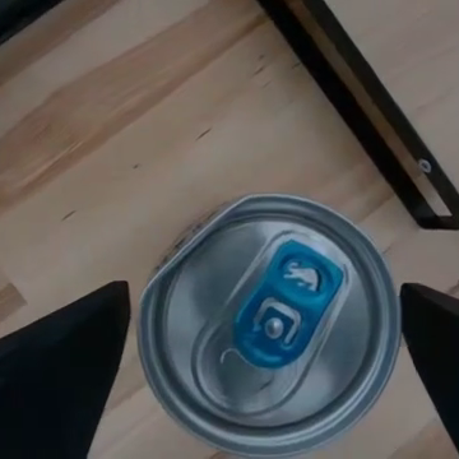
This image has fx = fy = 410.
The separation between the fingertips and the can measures 3.0 cm.
